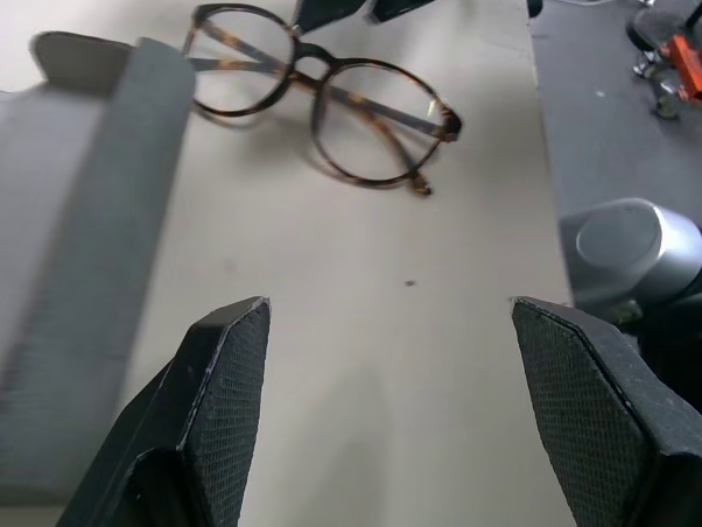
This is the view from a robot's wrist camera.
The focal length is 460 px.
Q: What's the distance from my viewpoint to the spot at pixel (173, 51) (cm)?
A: Roughly 17.5 cm from the viewpoint.
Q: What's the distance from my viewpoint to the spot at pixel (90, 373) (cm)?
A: Roughly 11.1 cm from the viewpoint.
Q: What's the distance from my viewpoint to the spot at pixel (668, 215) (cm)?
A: Roughly 33.7 cm from the viewpoint.
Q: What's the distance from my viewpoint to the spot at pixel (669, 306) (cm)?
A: Roughly 31.8 cm from the viewpoint.
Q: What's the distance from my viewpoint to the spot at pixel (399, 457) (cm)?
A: Roughly 13.0 cm from the viewpoint.
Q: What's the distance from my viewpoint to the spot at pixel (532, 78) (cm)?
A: Roughly 24.7 cm from the viewpoint.
